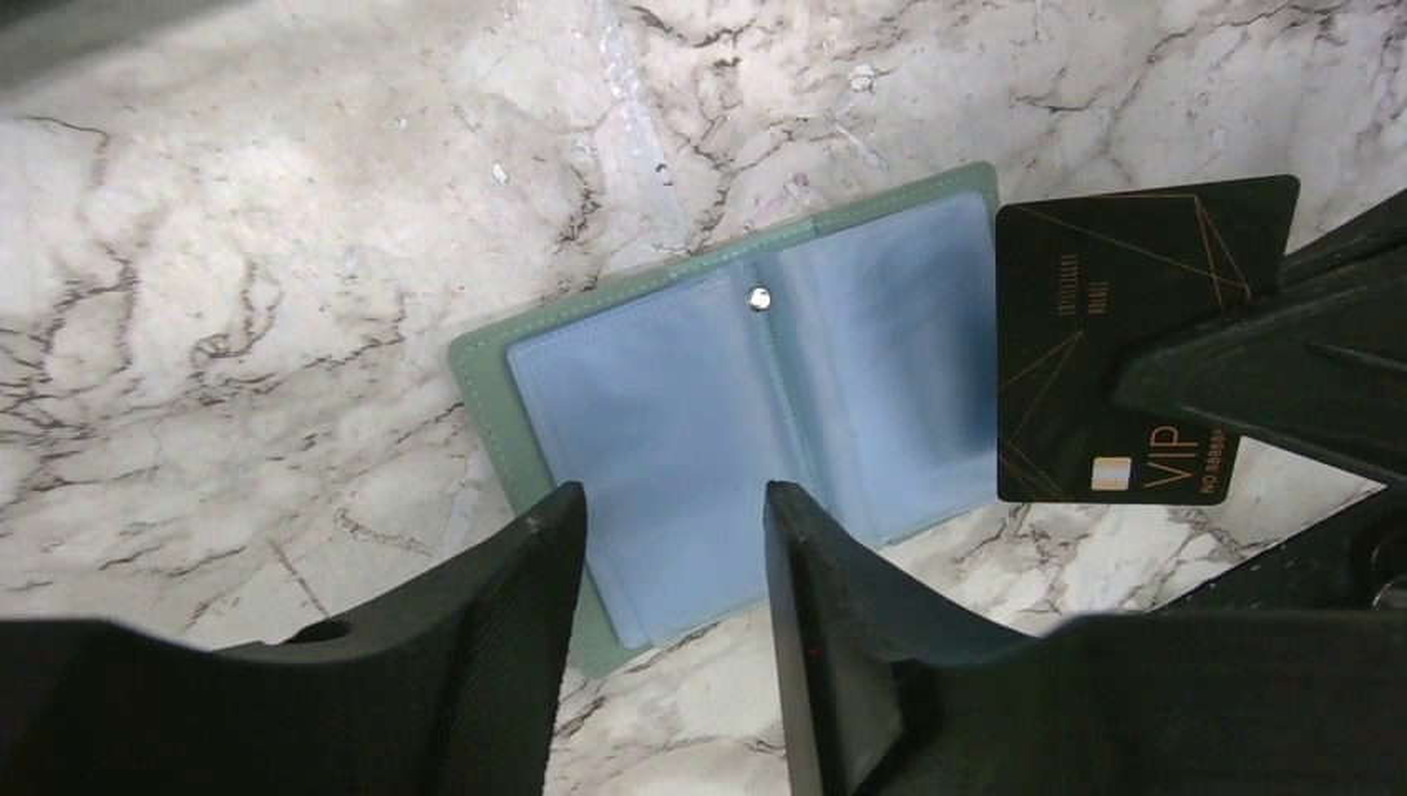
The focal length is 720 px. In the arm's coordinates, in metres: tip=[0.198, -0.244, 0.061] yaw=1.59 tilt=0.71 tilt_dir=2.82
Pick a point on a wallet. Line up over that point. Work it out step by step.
Wallet: pixel (778, 360)
Where the gripper would land: (633, 441)
Offset right in the picture ≈ 0.040 m
Offset up in the picture ≈ 0.020 m
Picture right, in the arm's axes = (cos(yaw), sin(yaw)) = (cos(1.59), sin(1.59)) = (-0.019, 1.000)
Picture up, in the arm's axes = (-sin(yaw), cos(yaw)) = (-1.000, -0.019)
Move = offset right * picture right + offset up * picture up = 0.040 * (-0.019, 1.000) + 0.020 * (-1.000, -0.019) = (-0.021, 0.040) m
New position = tip + move = (0.198, -0.244) + (-0.021, 0.040) = (0.177, -0.204) m
Length of the move = sqrt((-0.021)^2 + 0.040^2) = 0.045 m
Lined up before the move (within 0.02 m)? 0.045 >= 0.02, so no
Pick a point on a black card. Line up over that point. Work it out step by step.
Black card: pixel (1125, 266)
Where the gripper would land: (633, 441)
Offset right in the picture ≈ 0.094 m
Offset up in the picture ≈ 0.047 m
Picture right, in the arm's axes = (cos(yaw), sin(yaw)) = (cos(1.59), sin(1.59)) = (-0.019, 1.000)
Picture up, in the arm's axes = (-sin(yaw), cos(yaw)) = (-1.000, -0.019)
Move = offset right * picture right + offset up * picture up = 0.094 * (-0.019, 1.000) + 0.047 * (-1.000, -0.019) = (-0.049, 0.093) m
New position = tip + move = (0.198, -0.244) + (-0.049, 0.093) = (0.149, -0.151) m
Length of the move = sqrt((-0.049)^2 + 0.093^2) = 0.105 m
Lined up before the move (within 0.02 m)? 0.105 >= 0.02, so no
